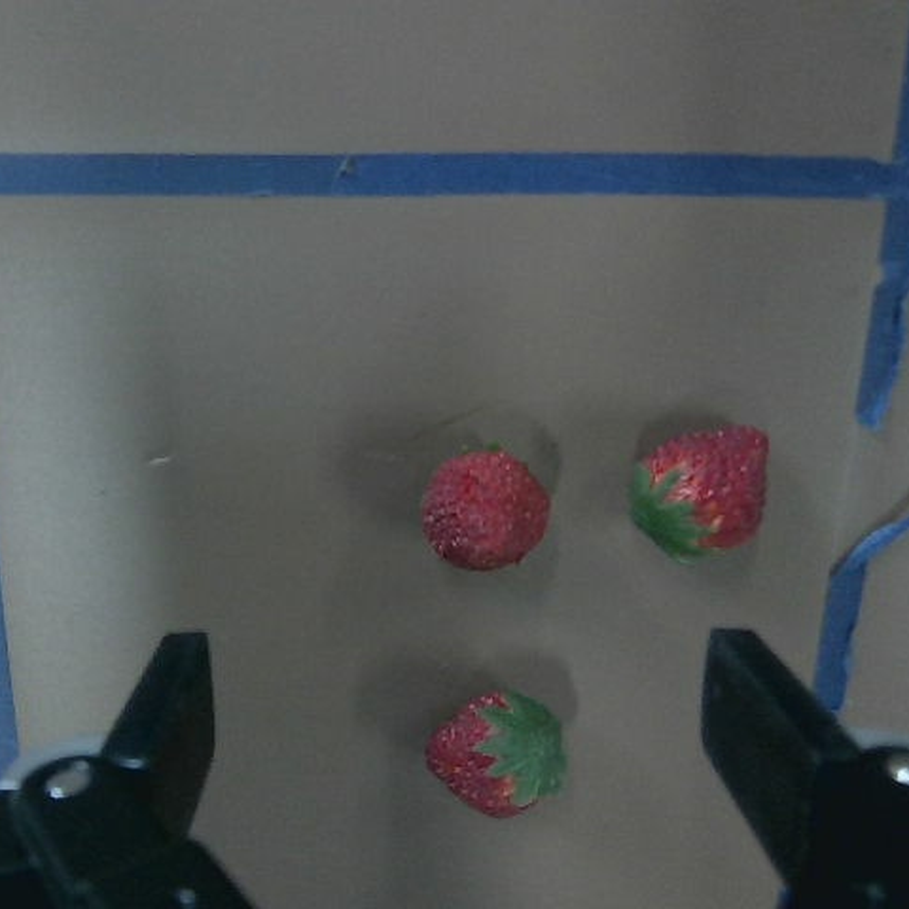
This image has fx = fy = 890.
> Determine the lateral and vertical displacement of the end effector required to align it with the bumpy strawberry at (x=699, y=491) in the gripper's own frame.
6.0 centimetres right, 1.8 centimetres up
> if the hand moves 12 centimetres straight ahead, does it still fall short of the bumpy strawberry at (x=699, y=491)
no
